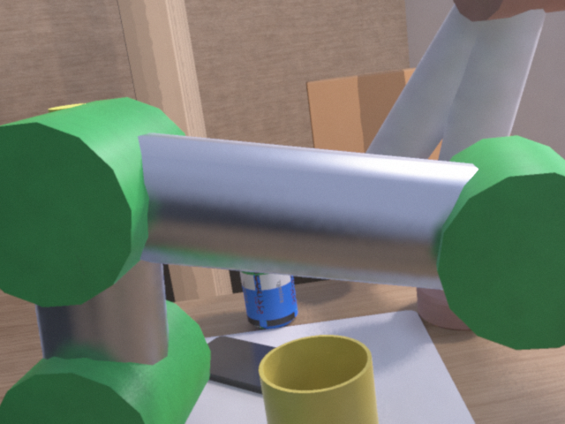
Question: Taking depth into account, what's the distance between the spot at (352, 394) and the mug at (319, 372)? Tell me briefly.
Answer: Around 8 cm, point to point.

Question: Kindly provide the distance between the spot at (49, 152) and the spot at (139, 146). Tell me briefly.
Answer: Approximately 5 cm.

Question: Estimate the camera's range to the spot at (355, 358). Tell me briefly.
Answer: The spot at (355, 358) sits about 51 cm away.

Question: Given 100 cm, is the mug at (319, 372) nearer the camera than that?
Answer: yep

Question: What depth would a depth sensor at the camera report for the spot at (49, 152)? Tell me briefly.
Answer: It's roughly 29 cm from the lens.

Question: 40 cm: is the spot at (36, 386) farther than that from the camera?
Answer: nope

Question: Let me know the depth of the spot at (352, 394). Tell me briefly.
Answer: 45 cm.

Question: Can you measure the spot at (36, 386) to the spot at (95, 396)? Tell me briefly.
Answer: Roughly 3 cm.

